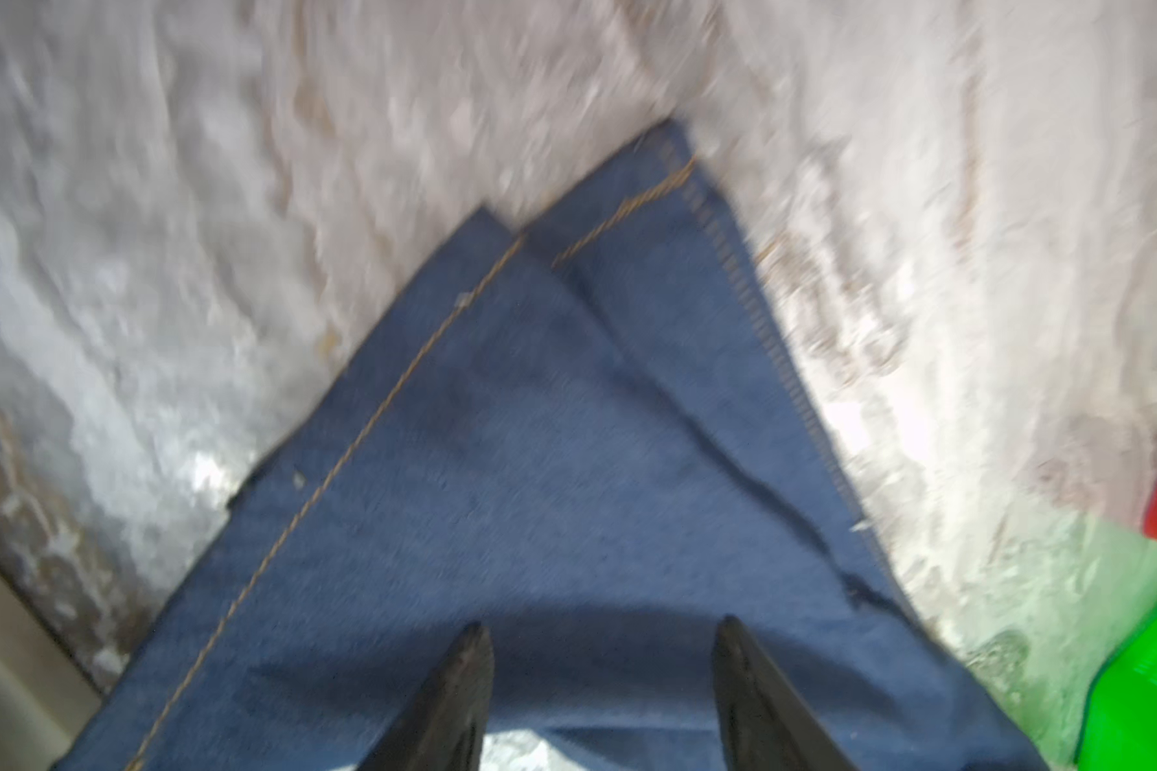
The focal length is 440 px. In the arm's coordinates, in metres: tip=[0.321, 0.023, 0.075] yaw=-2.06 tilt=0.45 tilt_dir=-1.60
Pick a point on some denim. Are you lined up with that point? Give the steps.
Denim: pixel (559, 456)
Going straight down, the gripper lands at: (533, 505)
Offset right in the image: about 0.009 m
Offset up in the image: about 0.015 m
Image right, in the arm's axes = (cos(yaw), sin(yaw)) = (cos(-2.06), sin(-2.06)) = (-0.470, -0.883)
Image up, in the arm's axes = (-sin(yaw), cos(yaw)) = (0.883, -0.470)
Move = offset right * image right + offset up * image up = 0.009 * (-0.470, -0.883) + 0.015 * (0.883, -0.470) = (0.009, -0.015) m
Goal = tip + move = (0.321, 0.023) + (0.009, -0.015) = (0.330, 0.008) m
Length of the move = sqrt(0.009^2 + (-0.015)^2) = 0.017 m
Lined up (within 0.02 m)? 0.017 < 0.02, so yes
